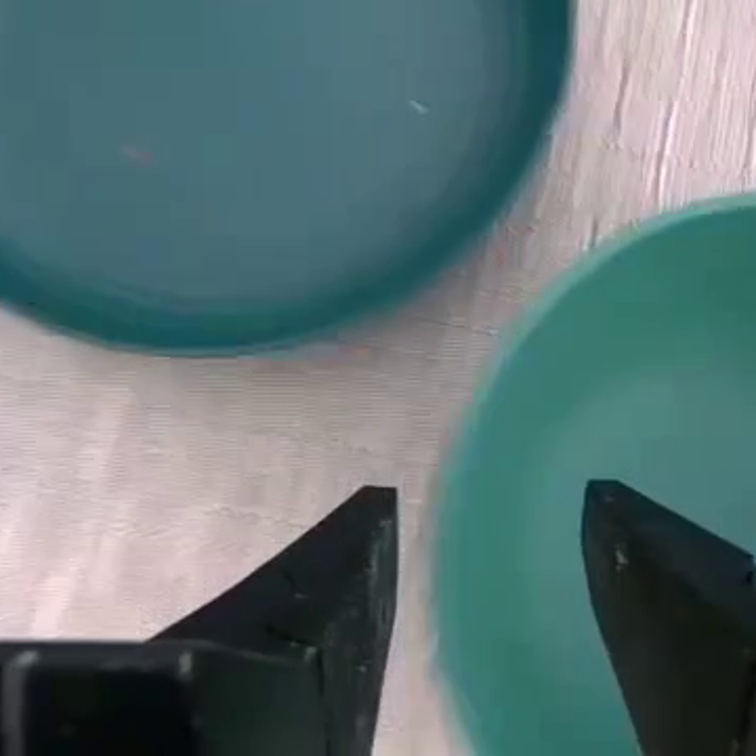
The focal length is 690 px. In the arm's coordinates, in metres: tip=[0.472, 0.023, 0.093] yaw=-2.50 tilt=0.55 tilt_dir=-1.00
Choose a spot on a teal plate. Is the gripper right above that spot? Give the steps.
Teal plate: at (198, 171)
Where the gripper would land: (452, 508)
Gap right in the picture: about -0.080 m
Gap up in the picture: about 0.103 m
Picture right, in the arm's axes = (cos(yaw), sin(yaw)) = (cos(-2.50), sin(-2.50)) = (-0.801, -0.598)
Picture up, in the arm's axes = (-sin(yaw), cos(yaw)) = (0.598, -0.801)
Move = gap right * picture right + gap up * picture up = -0.080 * (-0.801, -0.598) + 0.103 * (0.598, -0.801) = (0.126, -0.035) m
Goal = tip + move = (0.472, 0.023) + (0.126, -0.035) = (0.598, -0.012) m
Length of the move = sqrt(0.126^2 + (-0.035)^2) = 0.131 m
Lined up (within 0.02 m)? 0.131 >= 0.02, so no
